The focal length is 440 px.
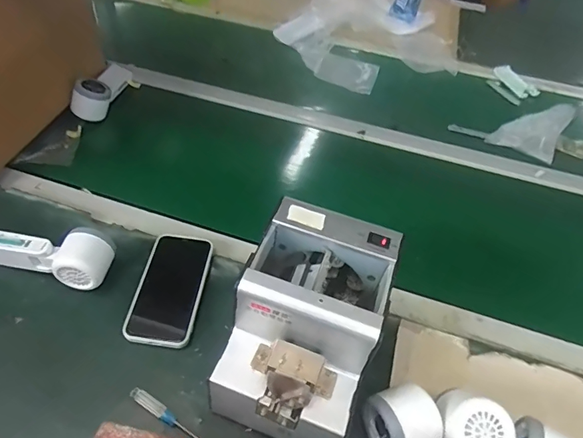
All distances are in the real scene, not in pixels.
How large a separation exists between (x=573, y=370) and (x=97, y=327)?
0.54m

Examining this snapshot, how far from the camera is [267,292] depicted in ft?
1.22

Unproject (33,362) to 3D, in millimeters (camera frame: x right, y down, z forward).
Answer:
(-269, 150, 446)

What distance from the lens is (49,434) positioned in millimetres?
427

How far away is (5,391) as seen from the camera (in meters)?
0.43

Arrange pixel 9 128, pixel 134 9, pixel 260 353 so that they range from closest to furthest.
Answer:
1. pixel 260 353
2. pixel 9 128
3. pixel 134 9

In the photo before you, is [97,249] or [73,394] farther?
[97,249]

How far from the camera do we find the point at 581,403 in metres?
0.48

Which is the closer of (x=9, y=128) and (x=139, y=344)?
(x=139, y=344)

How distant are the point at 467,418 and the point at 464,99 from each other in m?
0.74

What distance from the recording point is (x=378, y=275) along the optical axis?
428 mm

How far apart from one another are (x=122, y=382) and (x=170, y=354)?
2.22 inches

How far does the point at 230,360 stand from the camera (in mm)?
394

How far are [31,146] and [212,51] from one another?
1.02 m

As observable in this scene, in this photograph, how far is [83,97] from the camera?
737mm

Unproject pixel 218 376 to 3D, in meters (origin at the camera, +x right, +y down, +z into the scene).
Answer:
(-0.064, 0.138, 0.384)

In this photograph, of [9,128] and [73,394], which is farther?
[9,128]

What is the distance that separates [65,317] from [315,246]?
296mm

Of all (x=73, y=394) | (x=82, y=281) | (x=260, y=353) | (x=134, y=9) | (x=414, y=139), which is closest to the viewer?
(x=260, y=353)

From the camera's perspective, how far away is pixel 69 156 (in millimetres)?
679

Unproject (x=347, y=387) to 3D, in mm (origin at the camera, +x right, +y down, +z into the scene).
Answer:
(48, 146, 387)

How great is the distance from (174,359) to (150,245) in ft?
0.50

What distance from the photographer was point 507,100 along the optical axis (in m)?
0.96
